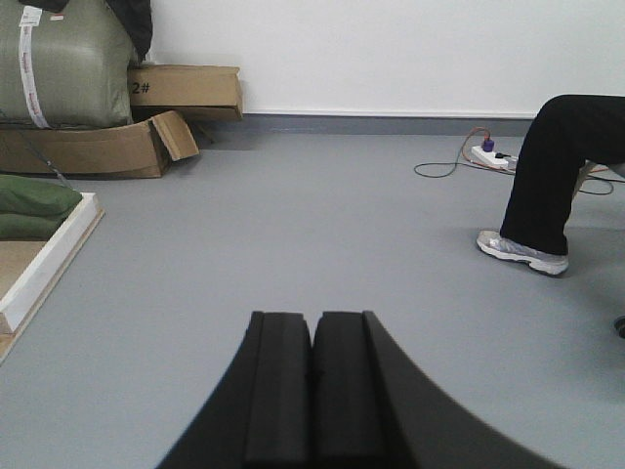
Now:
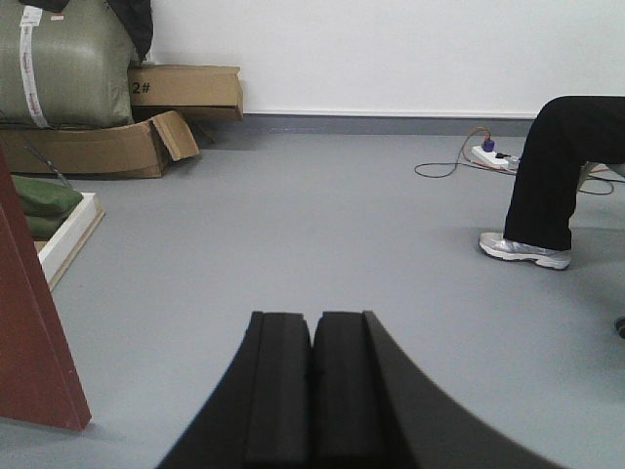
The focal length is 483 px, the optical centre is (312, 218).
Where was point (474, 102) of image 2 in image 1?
[473, 102]
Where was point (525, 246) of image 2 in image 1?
[522, 248]
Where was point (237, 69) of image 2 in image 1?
[237, 69]
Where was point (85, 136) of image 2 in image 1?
[85, 136]
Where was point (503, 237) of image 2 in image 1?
[501, 237]
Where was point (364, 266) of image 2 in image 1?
[363, 266]
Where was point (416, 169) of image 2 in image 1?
[416, 169]
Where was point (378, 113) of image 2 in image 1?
[378, 113]
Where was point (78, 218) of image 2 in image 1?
[78, 218]
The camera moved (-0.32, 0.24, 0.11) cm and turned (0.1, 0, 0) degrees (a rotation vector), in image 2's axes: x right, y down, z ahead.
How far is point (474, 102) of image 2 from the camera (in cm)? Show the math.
Match in image 1: (473, 102)
Lens distortion: small
Without the rotation = (473, 102) rotated by (-0.1, 0, 0) degrees = (473, 103)
Parallax in x = 473 − 474 = -1 px, too small to triangulate
Depth ≈ 256.4 cm
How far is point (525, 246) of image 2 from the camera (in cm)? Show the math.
Match in image 1: (522, 248)
Lens distortion: small
Without the rotation = (522, 248) rotated by (-0.1, 0, 0) degrees = (522, 249)
Parallax in x = 522 − 525 = -3 px, too small to triangulate
Depth ≈ 164.1 cm
